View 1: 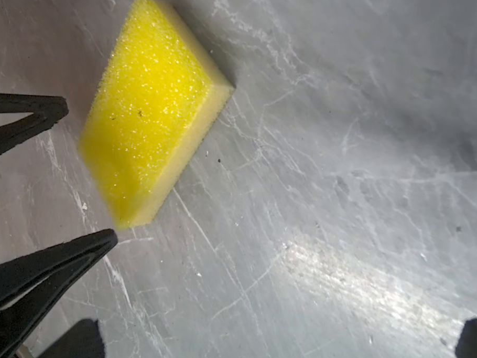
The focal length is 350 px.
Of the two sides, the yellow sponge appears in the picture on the left.
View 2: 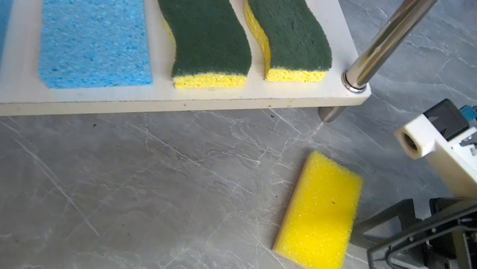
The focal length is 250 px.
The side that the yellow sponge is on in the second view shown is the right.
